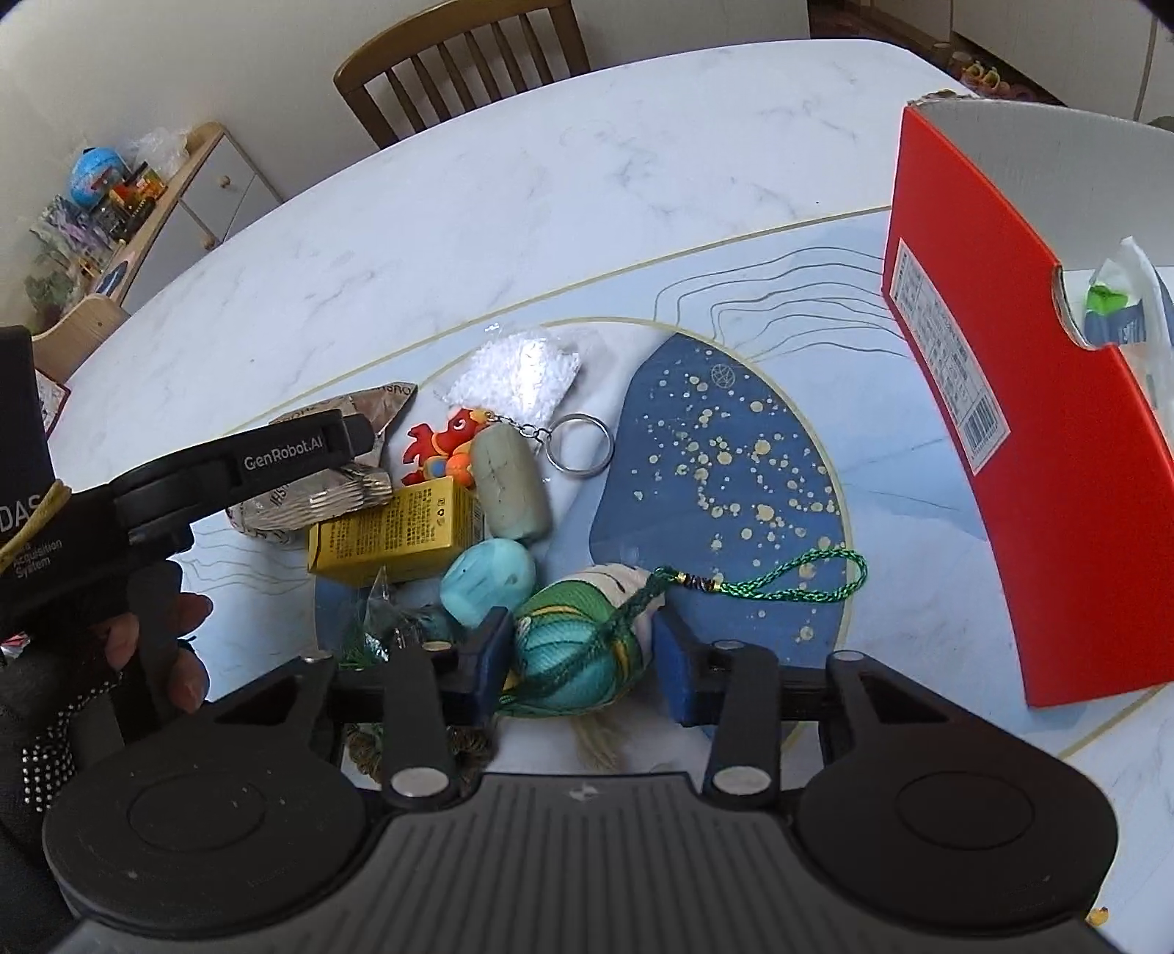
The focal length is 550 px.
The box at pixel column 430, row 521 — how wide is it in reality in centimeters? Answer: It measures about 3.3 cm.
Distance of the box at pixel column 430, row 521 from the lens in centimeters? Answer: Estimated at 21.3 cm.
